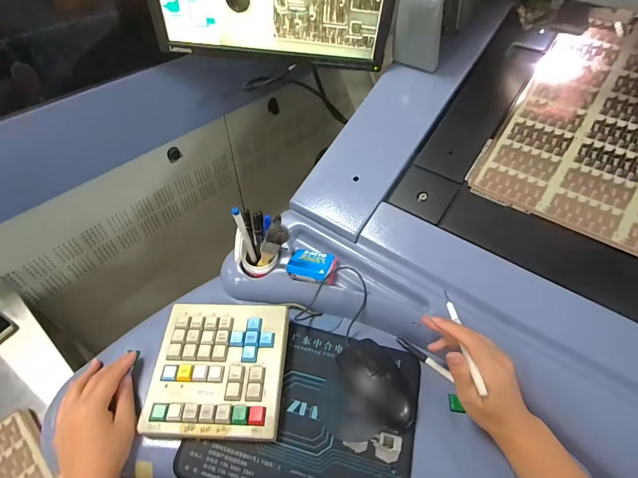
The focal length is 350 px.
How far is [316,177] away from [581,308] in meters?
0.386

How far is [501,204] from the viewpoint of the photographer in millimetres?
477

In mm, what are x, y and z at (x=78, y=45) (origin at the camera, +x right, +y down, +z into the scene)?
(-656, -528, 968)

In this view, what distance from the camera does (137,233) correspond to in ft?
2.999

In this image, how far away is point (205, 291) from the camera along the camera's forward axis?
54.7cm

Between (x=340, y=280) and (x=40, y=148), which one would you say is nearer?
(x=340, y=280)

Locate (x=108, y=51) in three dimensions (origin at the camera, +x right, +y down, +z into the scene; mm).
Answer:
(-623, -555, 1051)

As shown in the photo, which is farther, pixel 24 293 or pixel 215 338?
pixel 24 293

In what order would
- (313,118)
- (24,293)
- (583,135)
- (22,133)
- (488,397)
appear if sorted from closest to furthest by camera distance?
(488,397), (583,135), (22,133), (24,293), (313,118)

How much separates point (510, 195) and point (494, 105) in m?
0.158

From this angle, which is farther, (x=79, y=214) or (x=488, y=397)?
(x=79, y=214)

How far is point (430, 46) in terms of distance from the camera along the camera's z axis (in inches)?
21.53

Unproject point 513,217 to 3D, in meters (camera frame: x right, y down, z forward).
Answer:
(0.255, -0.029, 0.466)

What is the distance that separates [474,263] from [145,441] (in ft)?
1.491

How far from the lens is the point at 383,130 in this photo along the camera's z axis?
562mm

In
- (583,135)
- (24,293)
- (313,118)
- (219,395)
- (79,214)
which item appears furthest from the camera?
(313,118)

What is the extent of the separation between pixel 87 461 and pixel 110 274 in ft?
2.036

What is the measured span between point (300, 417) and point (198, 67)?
26.61 inches

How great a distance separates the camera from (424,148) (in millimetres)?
541

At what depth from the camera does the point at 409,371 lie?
45.4 centimetres

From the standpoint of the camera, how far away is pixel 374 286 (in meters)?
0.490

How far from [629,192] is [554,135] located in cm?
11.9

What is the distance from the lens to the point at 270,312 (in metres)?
0.476
